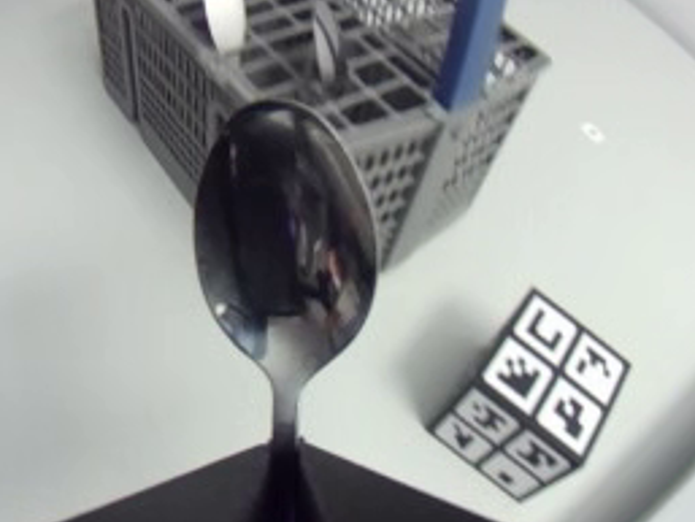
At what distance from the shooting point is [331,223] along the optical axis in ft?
0.282

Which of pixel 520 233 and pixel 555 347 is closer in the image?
pixel 555 347

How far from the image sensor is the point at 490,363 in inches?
9.58

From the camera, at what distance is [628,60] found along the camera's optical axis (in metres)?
0.533

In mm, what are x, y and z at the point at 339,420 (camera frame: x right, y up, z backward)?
(-3, -74, -280)

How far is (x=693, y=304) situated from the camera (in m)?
0.369

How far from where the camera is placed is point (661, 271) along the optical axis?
37.8 centimetres

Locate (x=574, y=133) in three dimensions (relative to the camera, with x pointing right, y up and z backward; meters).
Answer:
(0.174, 0.098, -0.441)

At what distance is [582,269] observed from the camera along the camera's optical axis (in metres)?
0.364

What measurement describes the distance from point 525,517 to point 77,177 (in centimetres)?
30.5

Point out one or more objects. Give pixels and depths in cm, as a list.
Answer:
- spoon (282, 242): 8.7 cm
- basket (317, 28): 21.8 cm

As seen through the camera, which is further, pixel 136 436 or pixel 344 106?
pixel 136 436

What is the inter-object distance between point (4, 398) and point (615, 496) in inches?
12.14

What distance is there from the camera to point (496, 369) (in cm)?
24.2

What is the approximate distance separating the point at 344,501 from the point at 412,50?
0.713 feet

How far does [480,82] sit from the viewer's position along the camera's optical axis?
9.09 inches

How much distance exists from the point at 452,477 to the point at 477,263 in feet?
0.417

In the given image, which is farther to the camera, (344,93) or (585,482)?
(585,482)
